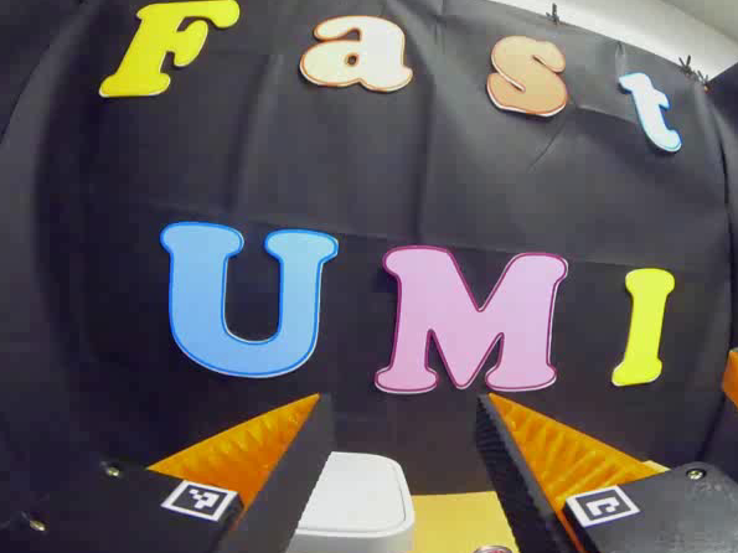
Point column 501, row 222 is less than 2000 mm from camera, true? Yes
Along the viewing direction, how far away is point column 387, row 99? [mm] Seen from the camera, point column 387, row 99 lies at a depth of 732 mm.
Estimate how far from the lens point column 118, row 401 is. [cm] The estimated depth of point column 118, row 401 from the camera is 73.2 cm.
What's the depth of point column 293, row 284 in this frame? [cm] Point column 293, row 284 lies at roughly 71.7 cm from the camera.
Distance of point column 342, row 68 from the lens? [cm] The estimated depth of point column 342, row 68 from the camera is 72.8 cm.
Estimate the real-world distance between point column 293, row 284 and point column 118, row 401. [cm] In the real scene, point column 293, row 284 and point column 118, row 401 are separated by 53.7 cm, point to point.
